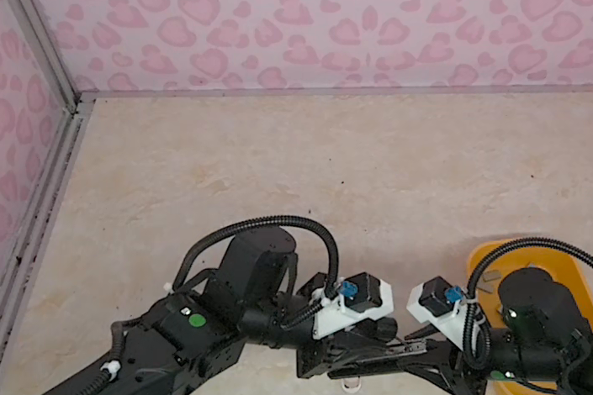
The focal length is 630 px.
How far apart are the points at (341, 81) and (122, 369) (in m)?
0.815
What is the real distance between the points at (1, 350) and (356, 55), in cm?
76.7
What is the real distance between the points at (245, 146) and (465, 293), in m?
0.596
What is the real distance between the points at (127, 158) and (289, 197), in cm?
31.7
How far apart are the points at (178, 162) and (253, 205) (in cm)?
17.0
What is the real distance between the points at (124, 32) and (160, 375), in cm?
79.0
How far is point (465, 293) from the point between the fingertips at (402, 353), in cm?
15.4
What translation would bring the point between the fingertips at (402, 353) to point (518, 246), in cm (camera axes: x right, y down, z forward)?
10.9, -15.0, -11.5
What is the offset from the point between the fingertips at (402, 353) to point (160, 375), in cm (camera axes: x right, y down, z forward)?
-22.9, -6.2, -24.3
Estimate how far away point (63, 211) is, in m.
1.070
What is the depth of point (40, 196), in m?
1.136
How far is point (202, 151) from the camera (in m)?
1.152
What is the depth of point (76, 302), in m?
0.956
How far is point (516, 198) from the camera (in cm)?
108.1
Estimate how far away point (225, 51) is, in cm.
120.2
